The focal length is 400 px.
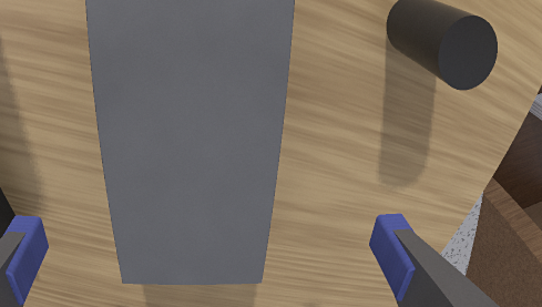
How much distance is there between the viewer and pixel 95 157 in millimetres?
167

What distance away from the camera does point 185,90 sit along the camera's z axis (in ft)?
0.402

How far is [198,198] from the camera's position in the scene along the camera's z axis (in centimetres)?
14.4

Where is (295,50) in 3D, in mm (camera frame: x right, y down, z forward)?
(11, -42, 158)

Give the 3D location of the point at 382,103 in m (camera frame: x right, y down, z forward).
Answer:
(0.052, -0.023, 0.178)

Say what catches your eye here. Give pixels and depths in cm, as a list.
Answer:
- block (190,123): 12.9 cm
- cylinder (443,40): 12.1 cm

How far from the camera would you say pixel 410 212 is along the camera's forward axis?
216 mm

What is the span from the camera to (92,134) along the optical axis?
161 mm

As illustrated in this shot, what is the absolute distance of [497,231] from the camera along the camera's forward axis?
1.184m

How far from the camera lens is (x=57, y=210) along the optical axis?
0.177m

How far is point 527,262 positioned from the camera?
1.020 metres

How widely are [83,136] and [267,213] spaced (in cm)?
8.7
